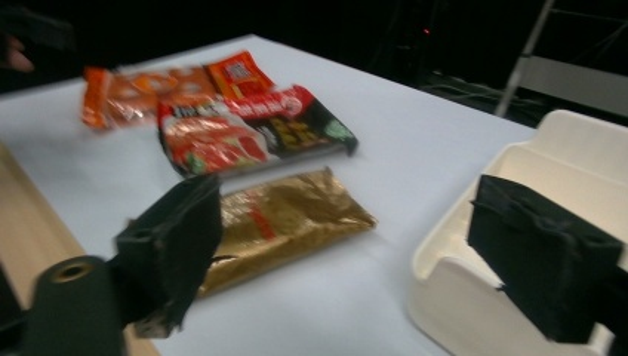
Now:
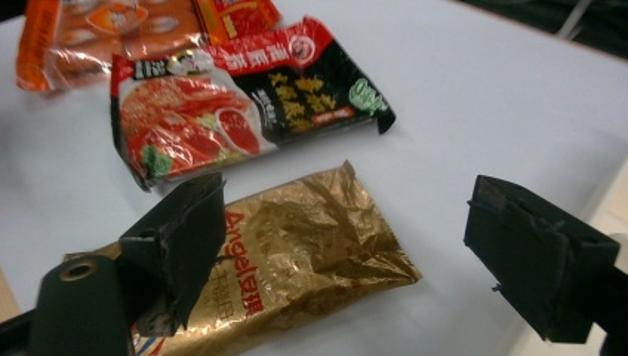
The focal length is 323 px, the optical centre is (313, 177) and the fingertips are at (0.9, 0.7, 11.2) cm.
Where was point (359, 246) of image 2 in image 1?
[336, 212]
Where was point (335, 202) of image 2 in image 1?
[320, 190]
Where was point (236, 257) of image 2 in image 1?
[255, 216]
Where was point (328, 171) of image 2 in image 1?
[314, 172]
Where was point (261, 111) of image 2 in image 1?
[266, 138]
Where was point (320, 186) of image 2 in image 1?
[309, 180]
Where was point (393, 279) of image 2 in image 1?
[359, 226]
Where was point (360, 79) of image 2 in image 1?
[333, 120]
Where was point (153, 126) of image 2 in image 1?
[191, 143]
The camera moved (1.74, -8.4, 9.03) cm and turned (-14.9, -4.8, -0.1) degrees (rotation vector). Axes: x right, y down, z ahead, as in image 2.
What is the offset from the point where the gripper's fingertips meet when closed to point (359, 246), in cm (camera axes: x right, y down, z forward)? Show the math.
Same point in image 1: (336, 212)
Lens distortion: small
Corrected for the turn = (336, 212) rotated by (14.9, 4.8, 0.1) degrees = (364, 127)
Shift in y = 127 - 246 = -119 px
Pixels from centre = 127 - 177 = -50 px
Depth = (focal length * move down - pixels from centre * move ahead) / shift = (323 * (-8.4) - (-50) * 9.03) / (-119) = (-2713.2 - (-451.5)) / (-119) = -2261.7 / (-119) = 19.0 cm
Right of the camera = (x - centre x) * depth / focal length = (359 - 313) * 19.0 / 323 = 2.7 cm
Down from the camera = (y - centre y) * depth / focal length = (246 - 177) * 19.0 / 323 = 4.1 cm
Offset = (right, down, depth) - fingertips = (2.7, 4.1, 19.0) - (0.9, 0.7, 11.2) = (1.8, 3.4, 7.8) cm
If I closed now, would that point be between the fingertips? no
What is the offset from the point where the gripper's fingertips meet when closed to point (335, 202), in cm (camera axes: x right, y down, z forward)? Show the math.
Same point in image 1: (320, 190)
Lens distortion: small
Corrected for the turn = (320, 190) rotated by (14.9, 4.8, 0.1) degrees = (348, 105)
Shift in y = 105 - 202 = -97 px
Pixels from centre = 105 - 177 = -72 px
Depth = (focal length * move down - pixels from centre * move ahead) / shift = (323 * (-8.4) - (-72) * 9.03) / (-97) = (-2713.2 - (-650.16)) / (-97) = -2063.04 / (-97) = 21.3 cm
Right of the camera = (x - centre x) * depth / focal length = (335 - 313) * 21.3 / 323 = 1.5 cm
Down from the camera = (y - centre y) * depth / focal length = (202 - 177) * 21.3 / 323 = 1.6 cm
Offset = (right, down, depth) - fingertips = (1.5, 1.6, 21.3) - (0.9, 0.7, 11.2) = (0.6, 0.9, 10.1) cm
If I closed now, would that point be between the fingertips? no
